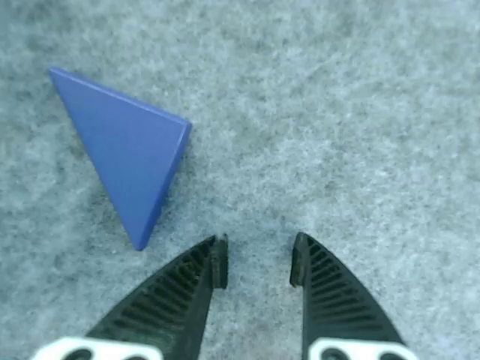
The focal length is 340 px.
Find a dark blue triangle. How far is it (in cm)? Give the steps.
Position in the image: (133, 140)
Opposite edges: (92, 161), (178, 117)
Size in pixels = √((178 - 92)² + (161 - 117)²) = 97 px
Real size ≈ 3.0 cm
Depth = focal length · real size / size in pixels = 340 · 3.0 / 97 = 10.5 cm
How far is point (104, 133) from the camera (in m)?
0.11
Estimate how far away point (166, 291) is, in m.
0.09
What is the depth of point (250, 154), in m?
0.12
